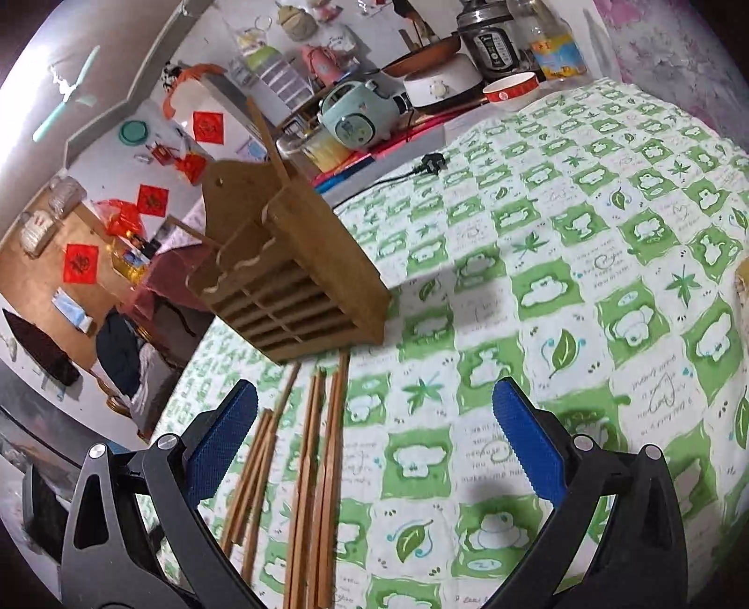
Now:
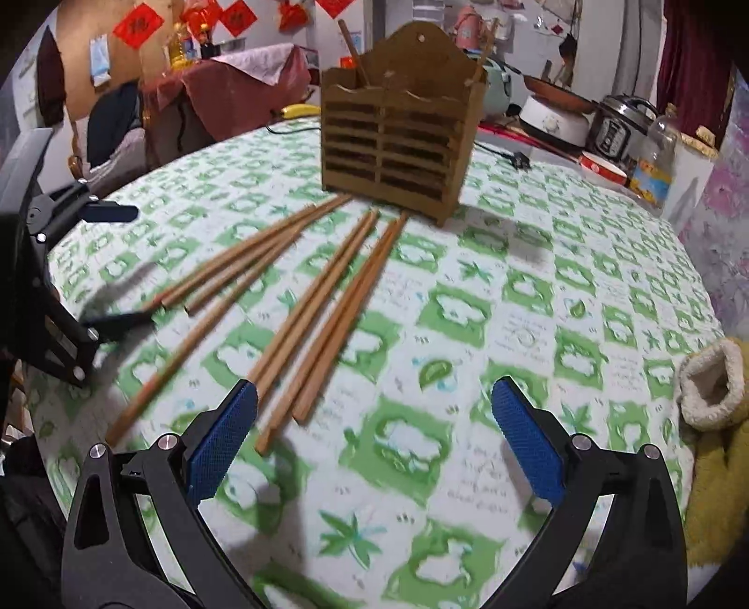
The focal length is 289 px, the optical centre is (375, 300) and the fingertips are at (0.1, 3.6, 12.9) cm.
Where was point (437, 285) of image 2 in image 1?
[390, 439]
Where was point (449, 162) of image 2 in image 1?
[329, 295]
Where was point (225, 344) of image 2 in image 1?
[266, 561]
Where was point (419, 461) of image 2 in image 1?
out of view
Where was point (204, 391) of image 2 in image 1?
[269, 597]
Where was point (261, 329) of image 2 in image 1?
[280, 543]
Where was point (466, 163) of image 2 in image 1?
[352, 269]
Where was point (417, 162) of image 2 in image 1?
[309, 312]
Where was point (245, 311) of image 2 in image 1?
[266, 531]
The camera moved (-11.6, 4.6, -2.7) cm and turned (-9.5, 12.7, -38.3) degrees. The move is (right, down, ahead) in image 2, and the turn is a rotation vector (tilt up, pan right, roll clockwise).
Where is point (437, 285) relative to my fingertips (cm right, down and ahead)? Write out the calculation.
In image 1: (390, 439)
Lens distortion: small
With the camera's turn undone = (390, 439) rotated by (9.5, -12.7, 38.3) degrees = (258, 351)
Shift in x = 258 - 437 = -179 px
Pixels from centre = 258 - 375 = -117 px
Depth = (focal length × move right - pixels from centre × move ahead) / shift = (289 × (-11.6) - (-117) × (-2.7)) / (-179) = (-3352.4 - 315.9) / (-179) = -3668.3 / (-179) = 20.5 cm
Right of the camera = (x - centre x) × depth / focal length = (437 - 375) × 20.5 / 289 = 4.4 cm
Down from the camera = (y - centre y) × depth / focal length = (285 - 300) × 20.5 / 289 = -1.1 cm
From the fingertips = (right, down, depth) - fingertips = (4.4, -1.1, 20.5) - (0.1, 3.6, 12.9) = (4.3, -4.7, 7.6) cm
Between the fingers? no
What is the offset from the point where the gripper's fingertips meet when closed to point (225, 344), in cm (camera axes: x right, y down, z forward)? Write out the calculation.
In image 1: (266, 561)
Lens distortion: too large to triangulate
Depth ≈ 15.4 cm
Right of the camera ≈ -8.9 cm
Down from the camera ≈ 2.6 cm
From the fingertips = (right, down, depth) - fingertips = (-8.9, 2.6, 15.4) - (0.1, 3.6, 12.9) = (-9.0, -1.0, 2.5) cm
Between the fingers? no
